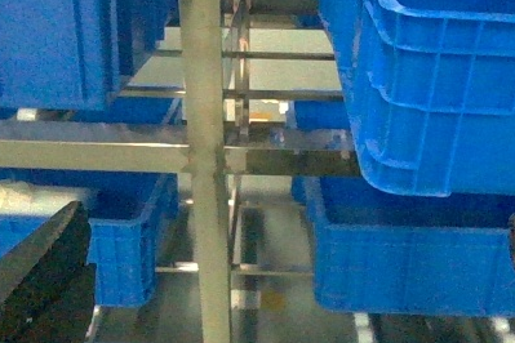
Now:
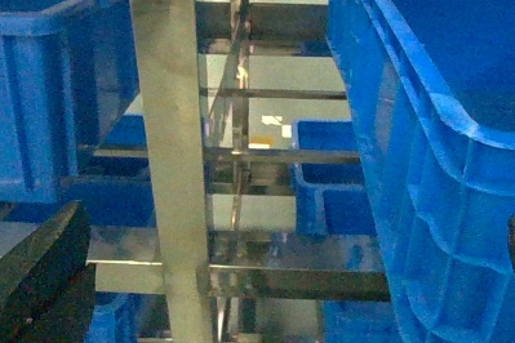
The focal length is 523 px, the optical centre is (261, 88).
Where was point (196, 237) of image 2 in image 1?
[215, 123]
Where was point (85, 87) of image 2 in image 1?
[125, 23]
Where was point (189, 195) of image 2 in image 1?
[210, 90]
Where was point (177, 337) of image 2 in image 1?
[197, 215]
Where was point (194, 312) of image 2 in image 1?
[212, 190]
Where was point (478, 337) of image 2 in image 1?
[413, 163]
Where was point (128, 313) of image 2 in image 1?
[150, 231]
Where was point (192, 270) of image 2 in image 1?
[211, 150]
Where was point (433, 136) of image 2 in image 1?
[379, 24]
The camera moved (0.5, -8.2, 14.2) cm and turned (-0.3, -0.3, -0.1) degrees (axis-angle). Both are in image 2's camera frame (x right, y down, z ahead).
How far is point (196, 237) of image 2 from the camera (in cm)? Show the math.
Same point in image 1: (215, 123)
Lens distortion: small
With the camera's turn undone = (215, 123) rotated by (0.3, 0.3, 0.1) degrees = (218, 120)
Disparity in y = 120 − 237 = -117 px
Pixels from centre = 120 − 88 = 32 px
Depth = (focal length × move down − pixels from centre × move ahead) ÷ disparity = (523 × (-8.2) − 32 × 14.2) ÷ (-117) = (-4288.6 − 454.4) ÷ (-117) = -4743 ÷ (-117) = 40.5 cm
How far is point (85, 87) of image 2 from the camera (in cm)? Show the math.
Same point in image 1: (125, 23)
Lens distortion: small
With the camera's turn undone = (125, 23) rotated by (0.3, 0.3, 0.1) degrees = (128, 20)
Disparity in y = 20 − 87 = -67 px
Pixels from centre = 20 − 88 = -68 px
Depth = (focal length × move down − pixels from centre × move ahead) ÷ disparity = (523 × (-8.2) − (-68) × 14.2) ÷ (-67) = (-4288.6 − (-965.6)) ÷ (-67) = -3323 ÷ (-67) = 49.6 cm
